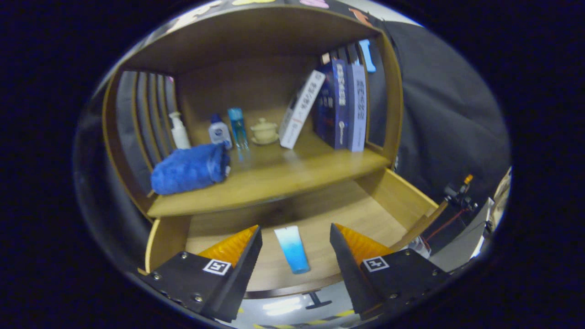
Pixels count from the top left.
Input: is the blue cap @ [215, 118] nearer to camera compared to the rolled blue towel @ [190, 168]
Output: No.
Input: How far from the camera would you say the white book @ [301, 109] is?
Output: About 35.5 cm.
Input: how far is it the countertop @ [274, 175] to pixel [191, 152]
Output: About 20.5 cm.
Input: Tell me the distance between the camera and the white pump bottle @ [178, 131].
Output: About 33.6 cm.
